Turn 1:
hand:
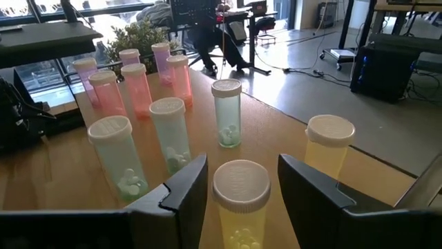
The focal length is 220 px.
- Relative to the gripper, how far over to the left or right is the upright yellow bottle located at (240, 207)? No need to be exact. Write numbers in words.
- Five millimetres to the left.
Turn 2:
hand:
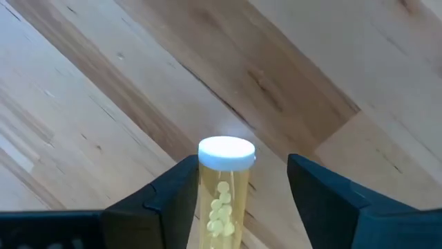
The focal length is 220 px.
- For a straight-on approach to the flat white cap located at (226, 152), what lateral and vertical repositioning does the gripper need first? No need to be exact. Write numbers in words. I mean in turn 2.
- Ten millimetres to the left and seven millimetres up.
